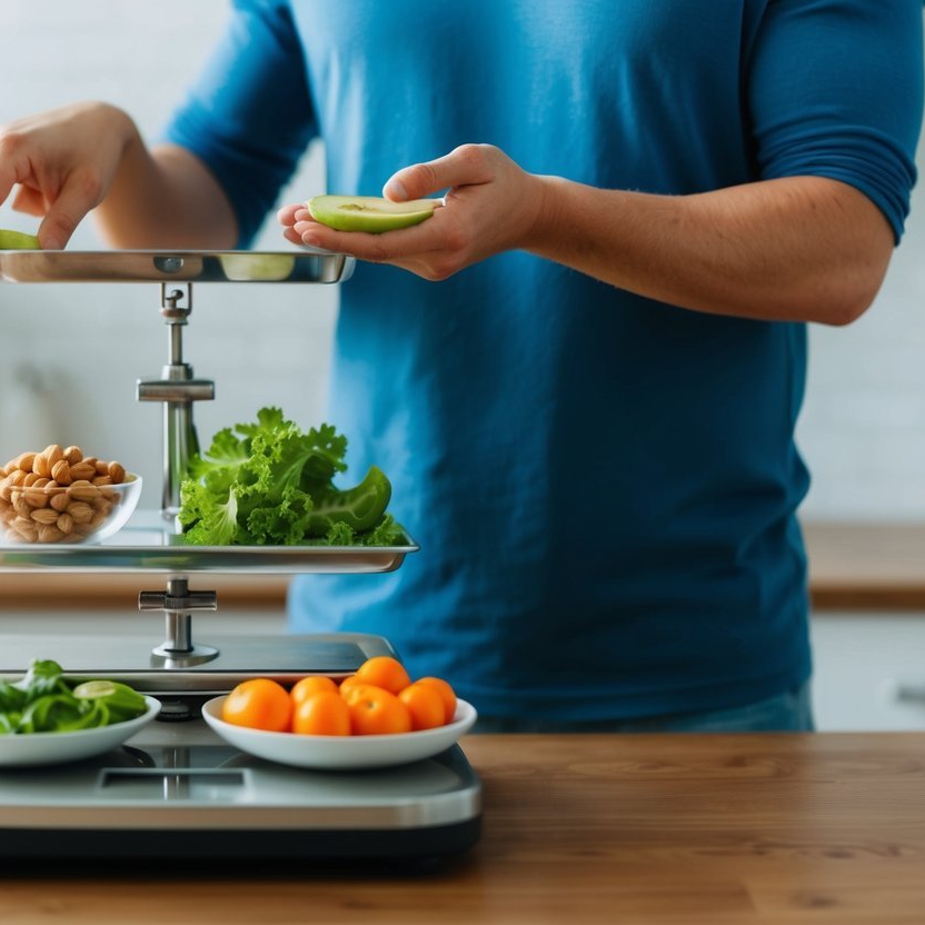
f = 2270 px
Q1. For this image, determine the depth of the metal tray at x=143, y=555. Round it. Tell me briefly.
A1. 1.4 m from the camera.

Q2. Find the depth of the bowl of green salad at x=13, y=716. Round it. Tell me briefly.
A2. 1.4 m.

Q3. between pixel x=336, y=56 and the white bowl at x=19, y=743 which is further from camera
Tell me briefly.
A3. That would be pixel x=336, y=56.

Q4. Who is nearer to the camera, pixel x=747, y=85 or the bowl of tomatoes at x=342, y=719? Tell me briefly.
A4. Pretty sure it's the bowl of tomatoes at x=342, y=719.

Q5. Pixel x=66, y=794 — depth? Round it. Tell me briefly.
A5. Close to 1.4 m.

Q6. Depth estimate for pixel x=699, y=590, please. Round it. Tell me briefly.
A6. The camera is 1.8 m from pixel x=699, y=590.

